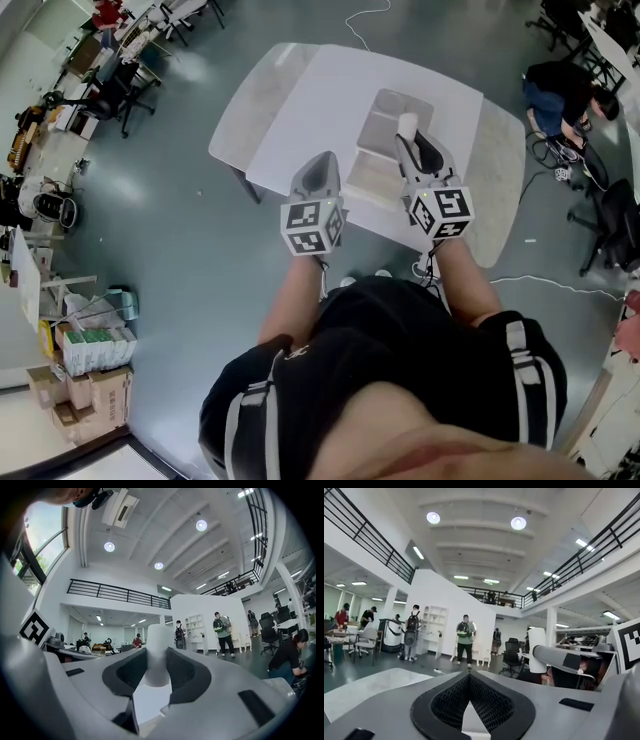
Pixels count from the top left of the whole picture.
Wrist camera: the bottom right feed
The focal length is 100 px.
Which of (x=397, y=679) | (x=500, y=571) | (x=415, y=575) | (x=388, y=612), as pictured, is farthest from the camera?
(x=500, y=571)

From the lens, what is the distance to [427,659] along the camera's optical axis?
2.59 metres

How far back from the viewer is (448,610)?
3.56 meters

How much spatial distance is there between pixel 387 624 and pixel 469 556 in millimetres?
5713

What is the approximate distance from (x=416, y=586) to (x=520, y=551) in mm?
5661

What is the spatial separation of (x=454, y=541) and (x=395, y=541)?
318.0 centimetres

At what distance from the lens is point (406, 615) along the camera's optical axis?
334.9 centimetres

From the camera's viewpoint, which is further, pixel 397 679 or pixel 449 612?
pixel 449 612

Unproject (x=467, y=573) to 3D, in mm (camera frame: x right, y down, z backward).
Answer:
(-1027, -3119, -7510)

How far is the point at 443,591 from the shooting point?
368.0cm

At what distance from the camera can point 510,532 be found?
13.854 feet

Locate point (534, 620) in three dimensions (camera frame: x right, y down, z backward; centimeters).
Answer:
(322.5, 38.2, -602.1)

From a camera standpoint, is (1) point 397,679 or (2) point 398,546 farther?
(2) point 398,546

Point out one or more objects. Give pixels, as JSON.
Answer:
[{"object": "cylinder", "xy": [536, 637]}]

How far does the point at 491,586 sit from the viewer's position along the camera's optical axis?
8.56 meters

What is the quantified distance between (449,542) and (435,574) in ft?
8.70

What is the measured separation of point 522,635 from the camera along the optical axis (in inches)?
234.02

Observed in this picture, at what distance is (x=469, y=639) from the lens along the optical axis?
3.02 metres
